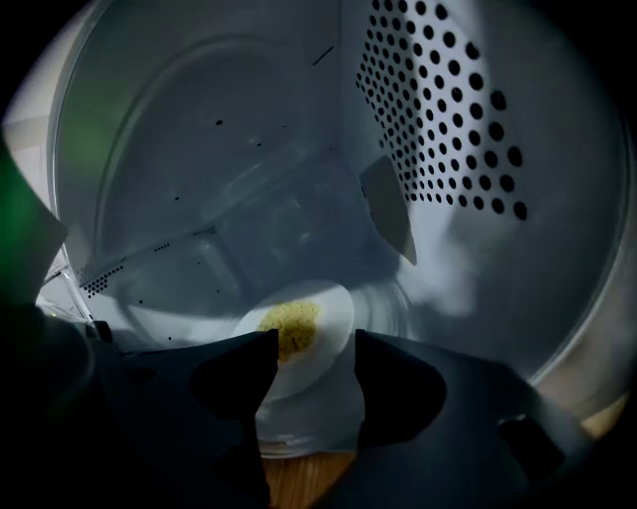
Is pixel (375, 243) further back in the scene than pixel (248, 178)?
yes

Pixel (277, 144) to pixel (248, 178), how far? No need to be exact.
~0.07 m

what depth is pixel (393, 283) at
No need to be exact.
~0.15 m

Which one is farther, camera-wise: pixel (338, 213) or pixel (277, 144)?
pixel (338, 213)

What is the distance between the camera and pixel (185, 240)? No need to be exact.
~0.21 m

